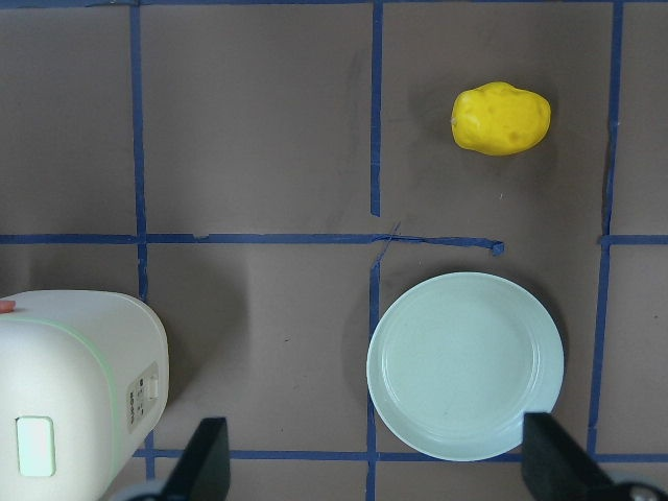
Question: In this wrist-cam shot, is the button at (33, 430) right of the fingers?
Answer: nope

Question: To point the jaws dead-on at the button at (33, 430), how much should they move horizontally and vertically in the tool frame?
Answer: left: 228 millimeters; down: 86 millimeters

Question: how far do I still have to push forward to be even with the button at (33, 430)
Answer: 175 millimeters

